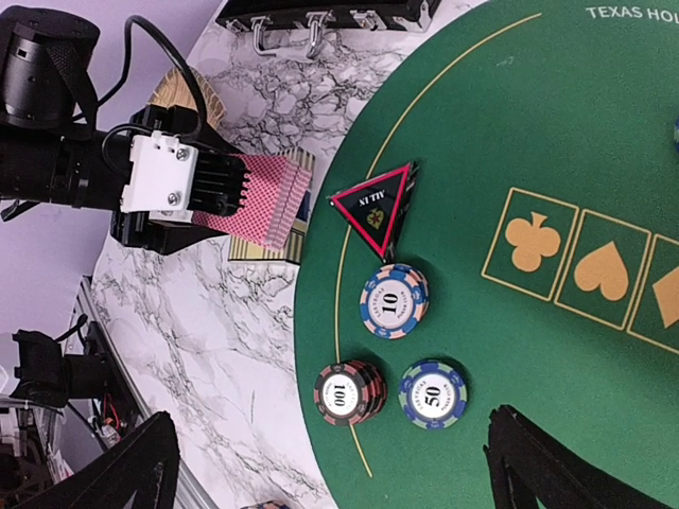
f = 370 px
1. what depth is the spot at (527, 350) at
17.3 cm
2. What's nearer the camera in this picture, the spot at (161, 24) or the spot at (549, 239)?
the spot at (549, 239)
3. distance camera the spot at (595, 177)
16.6 cm
4. Find the real distance, not the image one, between the spot at (161, 24) and the spot at (260, 79).
27.9 cm
5. How far is it from the spot at (527, 350) over to the spot at (595, 177)?
10.5 cm
6. Checking: how far is the spot at (260, 79) from my camera right now?
35.8 cm
7. depth of the spot at (66, 109)
16.3 cm
